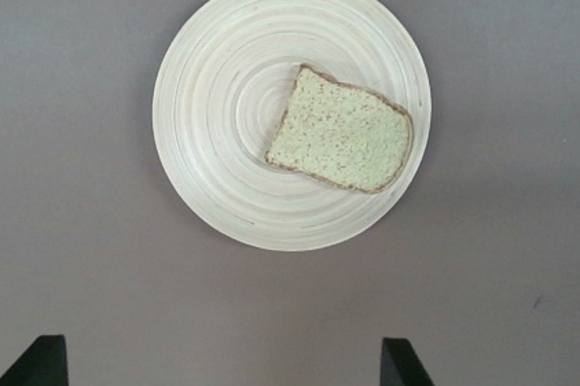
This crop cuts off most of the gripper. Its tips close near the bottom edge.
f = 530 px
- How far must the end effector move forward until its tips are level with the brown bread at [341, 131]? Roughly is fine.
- Around 0.43 metres.
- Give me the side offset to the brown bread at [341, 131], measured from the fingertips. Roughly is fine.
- Right by 0.10 metres.
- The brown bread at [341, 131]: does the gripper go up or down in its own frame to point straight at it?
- Up.
